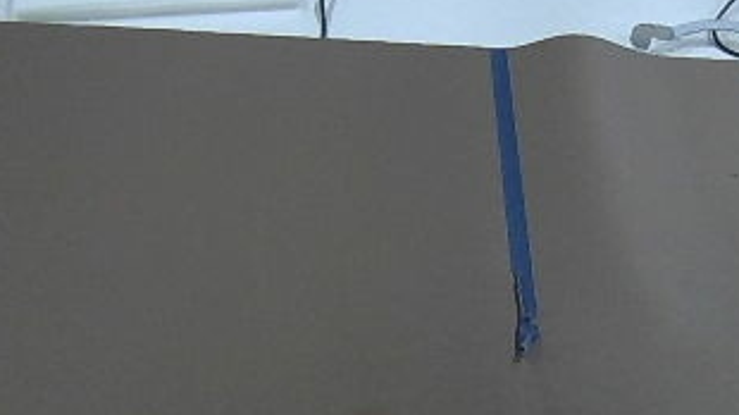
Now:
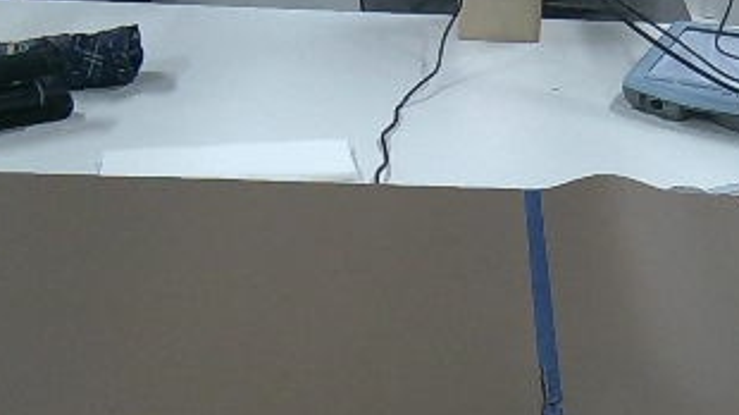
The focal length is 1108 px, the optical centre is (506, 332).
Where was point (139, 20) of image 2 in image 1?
out of view
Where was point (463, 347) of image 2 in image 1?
[431, 248]
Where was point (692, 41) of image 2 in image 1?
out of view
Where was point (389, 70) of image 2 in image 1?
out of view
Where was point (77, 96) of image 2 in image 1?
out of view
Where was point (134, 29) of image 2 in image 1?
out of view
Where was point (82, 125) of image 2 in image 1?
out of view
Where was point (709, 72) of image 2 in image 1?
out of view
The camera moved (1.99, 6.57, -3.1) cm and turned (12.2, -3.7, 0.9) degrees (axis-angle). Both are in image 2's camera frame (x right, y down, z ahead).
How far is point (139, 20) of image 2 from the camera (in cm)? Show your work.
Same point in image 1: out of view, so can't triangulate
Depth ~ 128.3 cm
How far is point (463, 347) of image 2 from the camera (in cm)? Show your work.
Same point in image 1: (431, 248)
Lens distortion: small
With the camera's turn undone = (431, 248) rotated by (-12.2, 3.7, -0.9) degrees = (503, 486)
Disparity in y = 486 - 347 = 139 px
Pixels from centre = 486 - 332 = 154 px
Depth = (focal length * move down - pixels from centre * move ahead) / disparity = (1108 * 6.57 - 154 * (-3.1)) / 139 = (7279.56 - (-477.4)) / 139 = 7756.96 / 139 = 55.8 cm
